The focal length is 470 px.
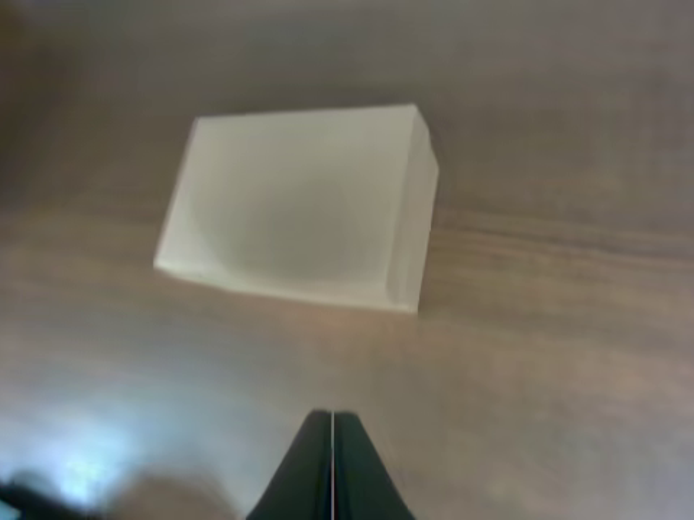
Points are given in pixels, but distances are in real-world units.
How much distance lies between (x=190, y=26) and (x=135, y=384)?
47.0 cm

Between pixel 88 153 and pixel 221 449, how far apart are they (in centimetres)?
44.2

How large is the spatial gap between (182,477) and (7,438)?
254 mm

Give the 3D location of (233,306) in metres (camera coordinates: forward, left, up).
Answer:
(0.462, 0.113, -0.047)

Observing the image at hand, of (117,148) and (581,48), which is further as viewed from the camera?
(117,148)

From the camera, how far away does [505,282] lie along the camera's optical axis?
0.377m

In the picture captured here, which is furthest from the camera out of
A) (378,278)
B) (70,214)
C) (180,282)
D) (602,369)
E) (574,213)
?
(70,214)

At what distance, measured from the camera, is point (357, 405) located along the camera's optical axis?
15.35 inches

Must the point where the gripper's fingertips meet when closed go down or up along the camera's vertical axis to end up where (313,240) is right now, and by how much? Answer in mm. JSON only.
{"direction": "up", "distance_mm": 48}

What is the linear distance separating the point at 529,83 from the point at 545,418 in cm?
28.4

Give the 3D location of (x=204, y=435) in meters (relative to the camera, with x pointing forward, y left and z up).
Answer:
(0.432, 0.133, -0.164)

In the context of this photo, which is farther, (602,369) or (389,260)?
(602,369)

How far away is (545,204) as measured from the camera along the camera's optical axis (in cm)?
38.4

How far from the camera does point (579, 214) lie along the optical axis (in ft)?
1.221

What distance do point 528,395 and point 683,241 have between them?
156mm

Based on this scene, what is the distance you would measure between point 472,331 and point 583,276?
0.303 feet

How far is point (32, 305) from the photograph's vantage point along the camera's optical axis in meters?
0.573

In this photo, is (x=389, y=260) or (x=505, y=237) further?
(x=505, y=237)

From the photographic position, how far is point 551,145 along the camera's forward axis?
0.396 m

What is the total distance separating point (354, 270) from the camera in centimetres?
31.3

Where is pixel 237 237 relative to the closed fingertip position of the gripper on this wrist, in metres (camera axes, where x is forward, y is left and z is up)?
(0.262, 0.081, 0.052)

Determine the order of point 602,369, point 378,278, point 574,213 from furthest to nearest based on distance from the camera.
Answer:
point 574,213 → point 602,369 → point 378,278

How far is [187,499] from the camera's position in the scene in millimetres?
420

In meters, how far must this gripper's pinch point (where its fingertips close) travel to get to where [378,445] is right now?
0.303

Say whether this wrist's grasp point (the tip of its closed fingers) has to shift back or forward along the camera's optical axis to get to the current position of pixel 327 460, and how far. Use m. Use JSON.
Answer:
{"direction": "back", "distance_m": 0.018}

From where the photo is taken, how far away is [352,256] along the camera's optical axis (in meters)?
0.317

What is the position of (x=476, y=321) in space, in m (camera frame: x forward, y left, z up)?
(0.376, -0.103, -0.049)
